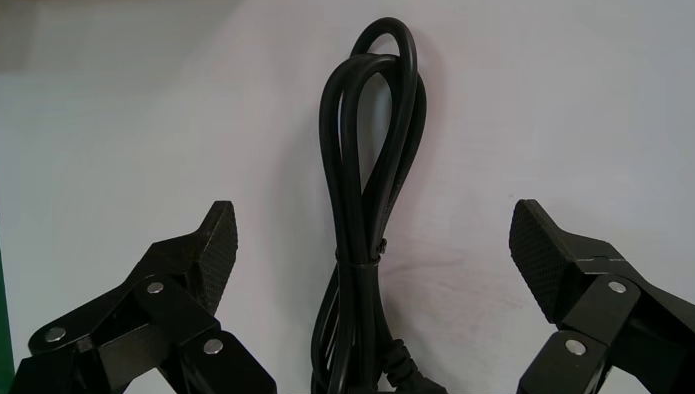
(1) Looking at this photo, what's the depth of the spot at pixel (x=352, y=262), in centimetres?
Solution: 19.2 cm
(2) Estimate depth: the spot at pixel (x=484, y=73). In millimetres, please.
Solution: 183 mm
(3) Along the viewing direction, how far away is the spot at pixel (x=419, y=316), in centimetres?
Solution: 21.6 cm
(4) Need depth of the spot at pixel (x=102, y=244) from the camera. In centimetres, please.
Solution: 28.8 cm
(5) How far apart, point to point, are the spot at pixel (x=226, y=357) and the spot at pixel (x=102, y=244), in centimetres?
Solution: 24.8 cm
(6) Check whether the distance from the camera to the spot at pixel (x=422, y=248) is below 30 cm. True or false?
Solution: true
